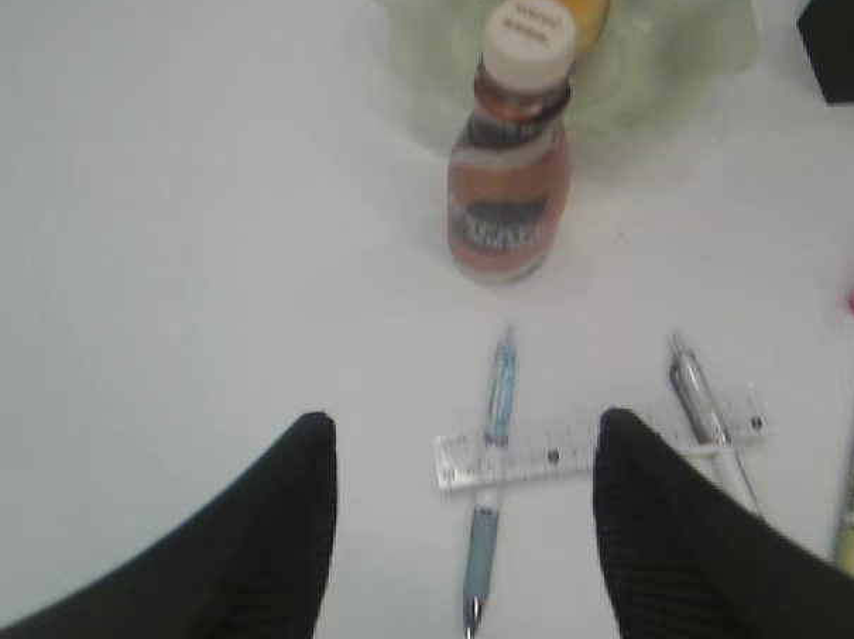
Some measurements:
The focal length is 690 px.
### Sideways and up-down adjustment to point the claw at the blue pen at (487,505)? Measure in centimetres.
Approximately 1.2 centimetres right and 14.0 centimetres down.

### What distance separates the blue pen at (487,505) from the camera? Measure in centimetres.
32.0 centimetres, roughly.

